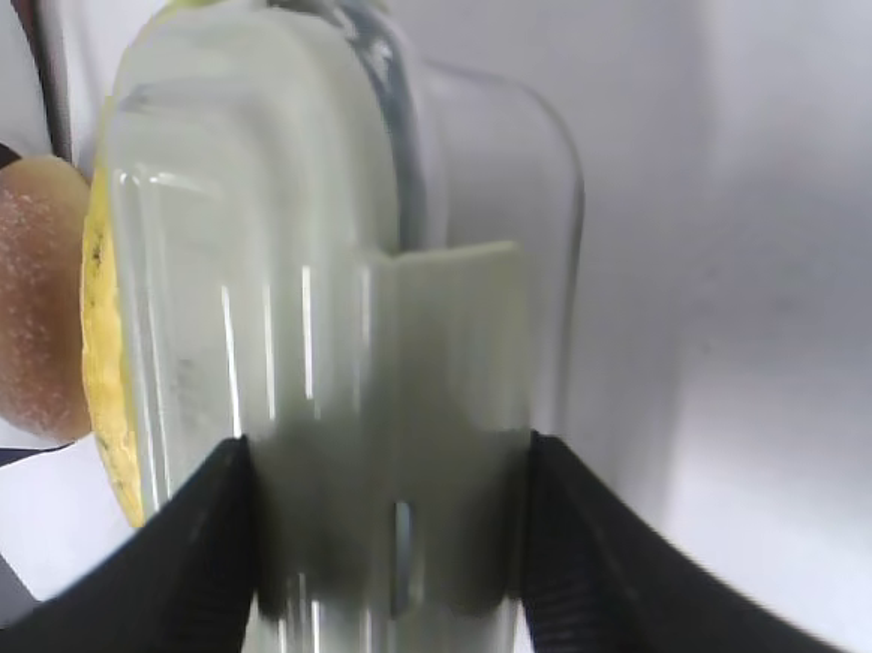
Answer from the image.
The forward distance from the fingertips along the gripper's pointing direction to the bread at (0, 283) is 6 inches.
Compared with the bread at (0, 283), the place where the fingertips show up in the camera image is lower.
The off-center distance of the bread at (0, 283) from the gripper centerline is 5 inches left.
